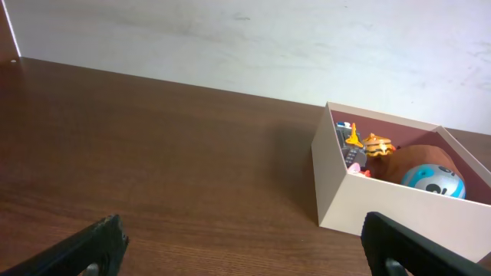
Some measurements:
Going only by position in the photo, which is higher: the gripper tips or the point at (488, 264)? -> The gripper tips
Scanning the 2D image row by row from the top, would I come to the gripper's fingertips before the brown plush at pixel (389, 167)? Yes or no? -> No
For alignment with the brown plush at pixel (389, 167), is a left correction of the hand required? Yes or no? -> No
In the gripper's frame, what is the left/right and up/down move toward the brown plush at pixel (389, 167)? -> Right 8.2 inches, down 4.9 inches
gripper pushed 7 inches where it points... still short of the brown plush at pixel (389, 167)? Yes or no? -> Yes
